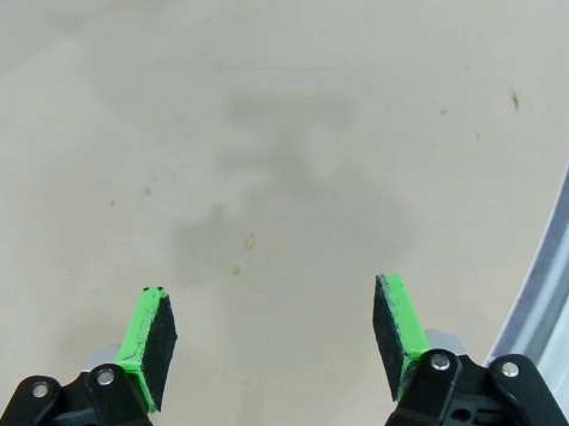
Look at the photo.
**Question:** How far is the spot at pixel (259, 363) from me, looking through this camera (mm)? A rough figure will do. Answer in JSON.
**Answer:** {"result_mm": 320}

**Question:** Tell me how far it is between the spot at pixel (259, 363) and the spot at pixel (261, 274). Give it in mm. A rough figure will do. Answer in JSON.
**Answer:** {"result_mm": 73}

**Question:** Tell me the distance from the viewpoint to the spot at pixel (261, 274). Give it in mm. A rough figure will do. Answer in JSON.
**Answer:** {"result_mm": 307}

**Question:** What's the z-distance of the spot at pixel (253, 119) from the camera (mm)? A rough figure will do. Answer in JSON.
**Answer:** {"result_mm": 287}

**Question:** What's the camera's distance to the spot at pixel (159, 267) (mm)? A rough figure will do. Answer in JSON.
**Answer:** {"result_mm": 297}

